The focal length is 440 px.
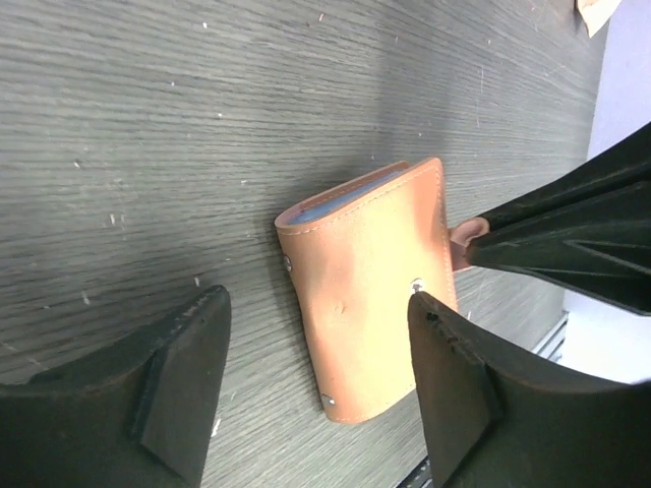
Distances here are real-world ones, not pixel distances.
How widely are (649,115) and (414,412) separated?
505 mm

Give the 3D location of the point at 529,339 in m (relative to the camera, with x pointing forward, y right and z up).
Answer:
(0.499, 0.233, -0.109)

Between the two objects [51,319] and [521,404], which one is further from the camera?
[51,319]

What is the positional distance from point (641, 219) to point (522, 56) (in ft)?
0.776

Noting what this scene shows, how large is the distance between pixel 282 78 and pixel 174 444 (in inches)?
4.77

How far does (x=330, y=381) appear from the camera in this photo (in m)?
0.189

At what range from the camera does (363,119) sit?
0.196 meters

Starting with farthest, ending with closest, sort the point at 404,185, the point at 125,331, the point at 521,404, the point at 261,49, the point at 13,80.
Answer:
the point at 404,185 > the point at 261,49 > the point at 125,331 > the point at 13,80 > the point at 521,404

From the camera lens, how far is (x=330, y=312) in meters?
0.173

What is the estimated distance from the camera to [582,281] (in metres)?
0.182

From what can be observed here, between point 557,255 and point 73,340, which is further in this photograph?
point 557,255

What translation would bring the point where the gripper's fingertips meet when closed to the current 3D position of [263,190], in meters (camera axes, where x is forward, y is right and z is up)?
(0.009, -0.019, 0.038)

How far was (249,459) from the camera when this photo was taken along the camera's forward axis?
0.176 m

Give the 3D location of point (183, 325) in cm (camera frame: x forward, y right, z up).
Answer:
(10.7, -3.5, -2.0)

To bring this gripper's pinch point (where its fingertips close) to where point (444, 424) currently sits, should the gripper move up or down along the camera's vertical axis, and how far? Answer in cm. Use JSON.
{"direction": "down", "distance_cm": 2.5}

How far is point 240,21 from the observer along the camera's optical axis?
0.139m

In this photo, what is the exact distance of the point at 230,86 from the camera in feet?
0.460

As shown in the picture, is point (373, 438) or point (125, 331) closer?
point (125, 331)

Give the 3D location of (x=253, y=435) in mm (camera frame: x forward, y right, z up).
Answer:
(175, -29, -77)

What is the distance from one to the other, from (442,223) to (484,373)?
121mm

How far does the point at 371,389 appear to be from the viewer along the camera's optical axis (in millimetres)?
196

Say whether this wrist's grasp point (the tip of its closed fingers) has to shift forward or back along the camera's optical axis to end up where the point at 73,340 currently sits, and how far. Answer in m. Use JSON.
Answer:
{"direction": "back", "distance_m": 0.034}

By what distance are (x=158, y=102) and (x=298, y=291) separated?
0.083 m

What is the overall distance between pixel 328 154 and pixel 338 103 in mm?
21

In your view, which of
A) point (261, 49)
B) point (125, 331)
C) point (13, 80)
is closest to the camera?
point (13, 80)

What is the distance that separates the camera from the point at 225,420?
0.162 meters

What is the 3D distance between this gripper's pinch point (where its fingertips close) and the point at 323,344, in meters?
0.037
